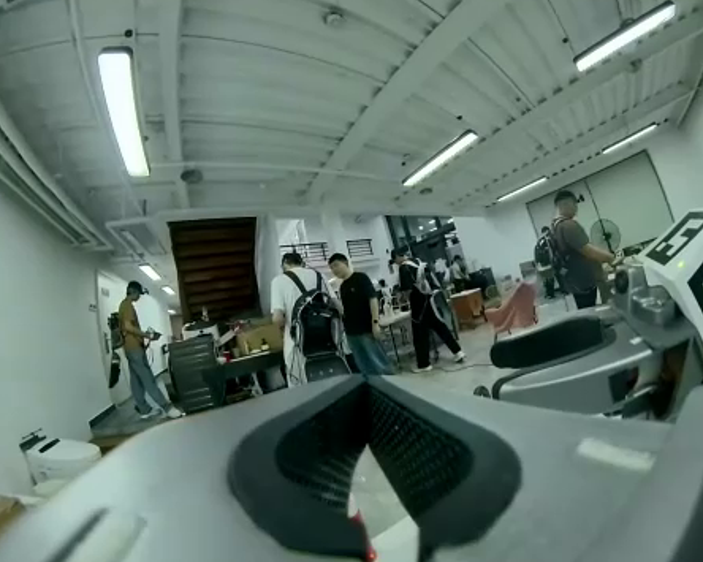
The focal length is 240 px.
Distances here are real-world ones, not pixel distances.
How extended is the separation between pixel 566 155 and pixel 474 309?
11.105ft

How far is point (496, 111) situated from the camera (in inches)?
80.77

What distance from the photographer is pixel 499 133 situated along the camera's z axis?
96.07 inches

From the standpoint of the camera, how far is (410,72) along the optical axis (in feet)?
4.57

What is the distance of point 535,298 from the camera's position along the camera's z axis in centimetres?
242.5

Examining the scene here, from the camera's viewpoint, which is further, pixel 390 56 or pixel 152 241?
pixel 152 241

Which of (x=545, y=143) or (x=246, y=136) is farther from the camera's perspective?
(x=545, y=143)

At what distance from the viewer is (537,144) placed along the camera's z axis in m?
2.83

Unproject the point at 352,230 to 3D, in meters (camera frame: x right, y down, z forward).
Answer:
(0.014, -1.100, 5.098)

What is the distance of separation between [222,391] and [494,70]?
4.18 meters

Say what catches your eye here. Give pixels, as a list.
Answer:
- bottle (366,551)

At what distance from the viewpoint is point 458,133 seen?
7.999ft

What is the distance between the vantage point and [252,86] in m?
1.35

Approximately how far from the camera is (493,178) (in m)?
3.96

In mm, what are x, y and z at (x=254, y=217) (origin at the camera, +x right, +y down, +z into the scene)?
(-1551, -982, 3558)

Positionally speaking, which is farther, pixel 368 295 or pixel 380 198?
pixel 380 198

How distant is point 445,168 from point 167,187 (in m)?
3.76

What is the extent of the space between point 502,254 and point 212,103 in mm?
5449
